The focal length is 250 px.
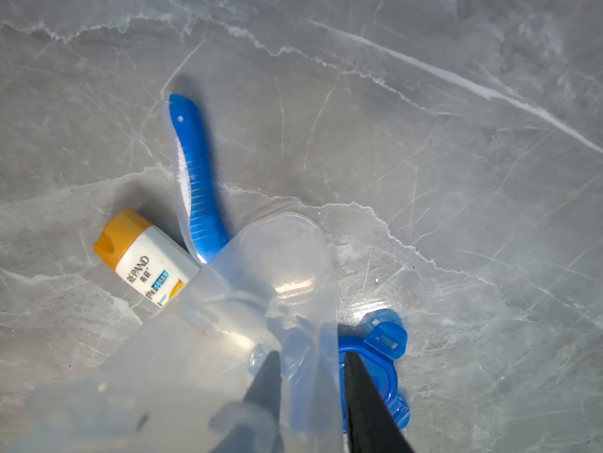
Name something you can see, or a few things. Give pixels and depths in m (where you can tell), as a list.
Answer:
- clear cup (283,258)
- blue-white toothbrush (199,176): 0.165 m
- gold-capped bottle (145,263): 0.169 m

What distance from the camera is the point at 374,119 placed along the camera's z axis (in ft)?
0.538

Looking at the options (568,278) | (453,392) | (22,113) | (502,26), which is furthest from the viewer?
(453,392)

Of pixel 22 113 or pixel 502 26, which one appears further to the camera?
pixel 22 113

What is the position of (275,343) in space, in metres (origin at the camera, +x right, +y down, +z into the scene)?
(-0.017, 0.075, 0.178)

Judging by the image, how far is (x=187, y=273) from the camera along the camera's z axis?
0.572ft

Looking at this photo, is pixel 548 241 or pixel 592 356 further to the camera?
pixel 592 356

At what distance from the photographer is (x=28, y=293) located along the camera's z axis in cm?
20.3

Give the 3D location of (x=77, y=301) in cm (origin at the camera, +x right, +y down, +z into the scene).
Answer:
(-17.1, 5.3, 20.4)

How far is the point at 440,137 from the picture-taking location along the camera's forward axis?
16.6cm

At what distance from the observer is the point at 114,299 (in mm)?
203

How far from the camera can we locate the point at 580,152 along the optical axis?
167mm

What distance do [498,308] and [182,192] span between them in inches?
9.99

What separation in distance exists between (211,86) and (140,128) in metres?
0.054

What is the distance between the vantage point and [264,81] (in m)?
0.160

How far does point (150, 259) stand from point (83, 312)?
0.300 feet

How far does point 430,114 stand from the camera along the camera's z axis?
162 millimetres

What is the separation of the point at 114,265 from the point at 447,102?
0.240 meters
